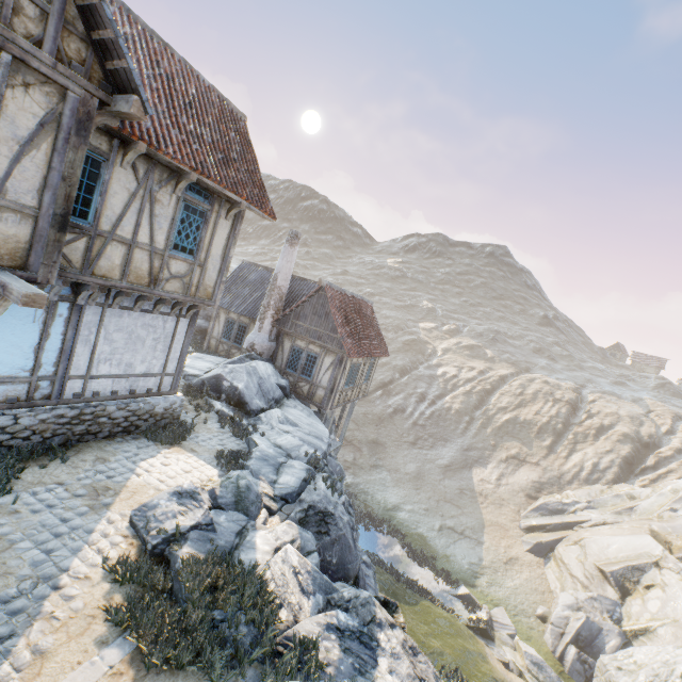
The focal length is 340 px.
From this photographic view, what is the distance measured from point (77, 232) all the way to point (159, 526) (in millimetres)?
5778

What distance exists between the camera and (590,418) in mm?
41844

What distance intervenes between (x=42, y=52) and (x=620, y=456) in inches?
1869

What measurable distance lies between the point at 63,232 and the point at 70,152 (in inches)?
47.8

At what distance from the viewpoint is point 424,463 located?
3478 centimetres

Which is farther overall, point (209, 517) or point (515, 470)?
point (515, 470)

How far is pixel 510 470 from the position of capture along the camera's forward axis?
34.7 metres

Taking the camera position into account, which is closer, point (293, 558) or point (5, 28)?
point (5, 28)

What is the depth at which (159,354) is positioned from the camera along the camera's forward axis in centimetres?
962

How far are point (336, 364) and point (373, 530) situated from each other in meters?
15.5

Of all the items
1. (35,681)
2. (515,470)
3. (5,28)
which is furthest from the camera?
(515,470)

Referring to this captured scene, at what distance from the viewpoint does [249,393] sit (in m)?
13.3

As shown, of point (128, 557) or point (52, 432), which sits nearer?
point (128, 557)

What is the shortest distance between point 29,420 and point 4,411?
0.46m

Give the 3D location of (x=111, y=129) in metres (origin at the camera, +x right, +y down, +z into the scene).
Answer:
(-4.30, -3.96, 6.39)

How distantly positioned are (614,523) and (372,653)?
29724mm

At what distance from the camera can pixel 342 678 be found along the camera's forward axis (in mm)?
4844

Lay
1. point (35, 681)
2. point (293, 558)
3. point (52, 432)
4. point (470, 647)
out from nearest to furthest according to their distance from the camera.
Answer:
point (35, 681) < point (293, 558) < point (52, 432) < point (470, 647)

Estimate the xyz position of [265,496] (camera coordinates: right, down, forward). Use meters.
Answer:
(-1.82, 3.76, 8.27)

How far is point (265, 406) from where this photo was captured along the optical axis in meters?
13.8

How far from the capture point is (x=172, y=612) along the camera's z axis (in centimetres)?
495

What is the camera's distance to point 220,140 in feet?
30.7

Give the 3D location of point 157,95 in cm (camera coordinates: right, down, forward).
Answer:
(-414, -553, 768)
